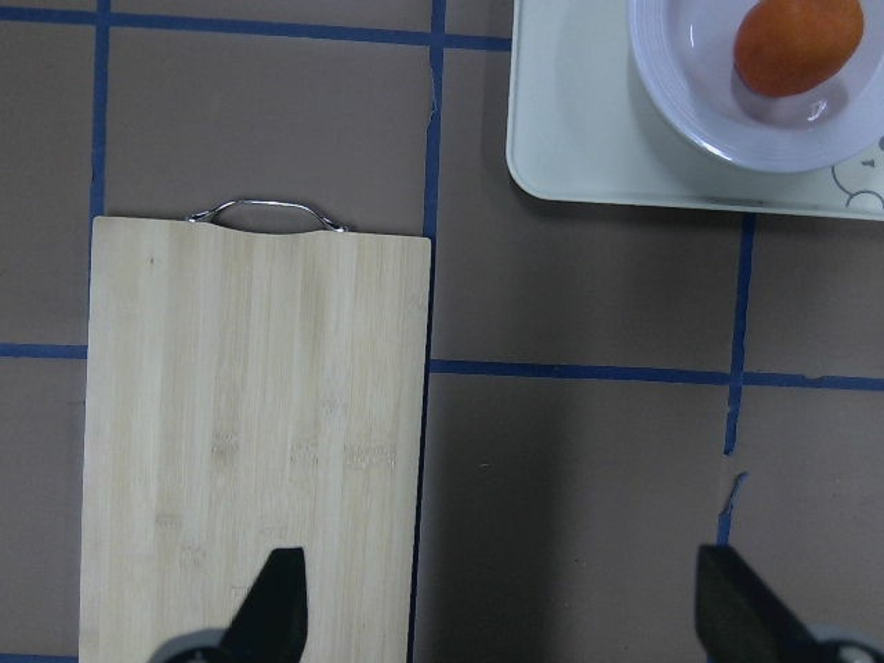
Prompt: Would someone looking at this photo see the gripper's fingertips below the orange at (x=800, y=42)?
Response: Yes

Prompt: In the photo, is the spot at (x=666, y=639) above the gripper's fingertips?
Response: No

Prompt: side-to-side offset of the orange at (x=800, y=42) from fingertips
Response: 20.8 centimetres to the right

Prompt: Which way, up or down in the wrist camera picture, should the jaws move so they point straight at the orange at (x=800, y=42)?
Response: Up

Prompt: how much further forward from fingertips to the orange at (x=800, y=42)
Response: 26.6 centimetres

